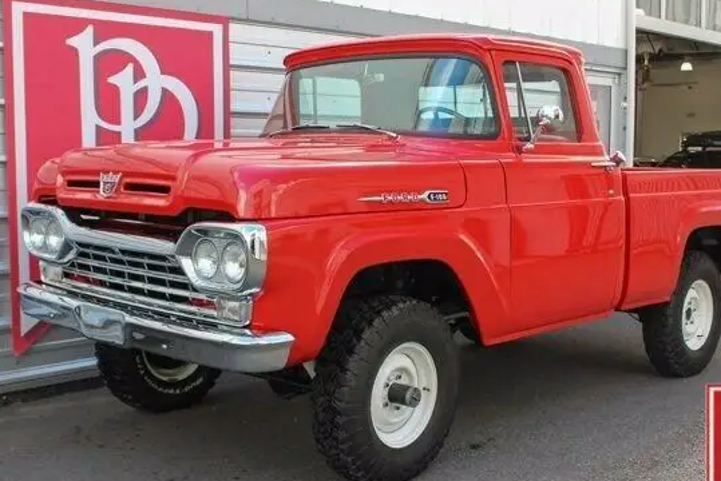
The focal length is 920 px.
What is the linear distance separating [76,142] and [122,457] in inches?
87.4

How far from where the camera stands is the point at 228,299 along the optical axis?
12.0 feet

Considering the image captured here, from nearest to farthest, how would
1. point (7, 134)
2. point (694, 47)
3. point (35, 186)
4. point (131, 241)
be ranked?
1. point (131, 241)
2. point (35, 186)
3. point (7, 134)
4. point (694, 47)

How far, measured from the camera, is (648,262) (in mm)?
5523

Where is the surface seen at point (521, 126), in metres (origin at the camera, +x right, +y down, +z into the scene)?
(0.86, -0.62, 4.91)

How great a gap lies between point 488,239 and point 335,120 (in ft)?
3.89

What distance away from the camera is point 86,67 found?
5956 millimetres

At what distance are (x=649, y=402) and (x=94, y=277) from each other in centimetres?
343

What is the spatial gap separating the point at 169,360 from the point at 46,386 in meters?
1.22

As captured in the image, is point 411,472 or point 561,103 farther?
point 561,103

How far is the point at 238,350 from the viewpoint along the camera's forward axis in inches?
140

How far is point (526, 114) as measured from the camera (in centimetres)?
497

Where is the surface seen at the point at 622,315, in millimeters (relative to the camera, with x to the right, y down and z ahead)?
(2432, 701, 8463)

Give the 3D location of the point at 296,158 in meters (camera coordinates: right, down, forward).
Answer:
(-0.28, -0.36, 3.97)

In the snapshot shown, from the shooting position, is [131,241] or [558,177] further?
[558,177]

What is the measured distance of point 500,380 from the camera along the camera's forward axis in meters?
6.25

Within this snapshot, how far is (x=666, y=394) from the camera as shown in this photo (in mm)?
5831

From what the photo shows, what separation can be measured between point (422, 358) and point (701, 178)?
2.81 metres

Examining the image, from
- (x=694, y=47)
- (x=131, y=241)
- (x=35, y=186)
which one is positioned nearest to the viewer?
(x=131, y=241)

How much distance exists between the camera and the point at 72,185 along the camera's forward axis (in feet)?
14.4

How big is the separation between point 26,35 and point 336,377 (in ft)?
10.5

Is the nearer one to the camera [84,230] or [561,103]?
[84,230]

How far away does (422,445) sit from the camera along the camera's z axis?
4.30m
